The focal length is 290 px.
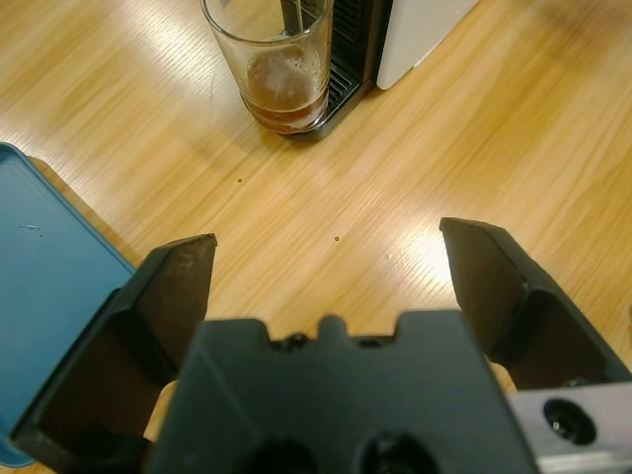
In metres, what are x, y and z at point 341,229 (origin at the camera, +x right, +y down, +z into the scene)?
(0.015, -0.022, 0.242)

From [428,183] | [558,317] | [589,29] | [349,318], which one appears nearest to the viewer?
[558,317]

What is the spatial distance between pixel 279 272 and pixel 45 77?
0.297 meters

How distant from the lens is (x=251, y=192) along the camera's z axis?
248 mm

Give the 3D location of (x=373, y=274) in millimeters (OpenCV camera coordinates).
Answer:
(41, 14, 235)

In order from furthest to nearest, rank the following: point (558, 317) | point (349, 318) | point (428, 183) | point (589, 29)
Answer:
point (589, 29), point (428, 183), point (349, 318), point (558, 317)

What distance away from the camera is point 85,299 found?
232 mm

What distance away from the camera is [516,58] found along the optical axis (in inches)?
10.69

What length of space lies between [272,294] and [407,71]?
23.5 centimetres

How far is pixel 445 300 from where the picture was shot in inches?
9.10

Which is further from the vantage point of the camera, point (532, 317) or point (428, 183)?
point (428, 183)

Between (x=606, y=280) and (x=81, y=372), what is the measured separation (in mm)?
329

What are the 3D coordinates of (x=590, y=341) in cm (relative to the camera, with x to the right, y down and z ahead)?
(5.8, 1.9, 6.3)

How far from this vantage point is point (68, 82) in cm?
26.8

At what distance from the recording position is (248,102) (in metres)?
0.211

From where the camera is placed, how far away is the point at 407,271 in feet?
0.772

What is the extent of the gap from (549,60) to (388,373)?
1.200 feet

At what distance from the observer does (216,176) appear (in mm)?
251

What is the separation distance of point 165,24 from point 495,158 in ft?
1.095

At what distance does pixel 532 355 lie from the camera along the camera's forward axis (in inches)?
3.13

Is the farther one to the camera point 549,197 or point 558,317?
point 549,197

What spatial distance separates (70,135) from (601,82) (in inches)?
19.47

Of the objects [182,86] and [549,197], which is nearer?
[549,197]
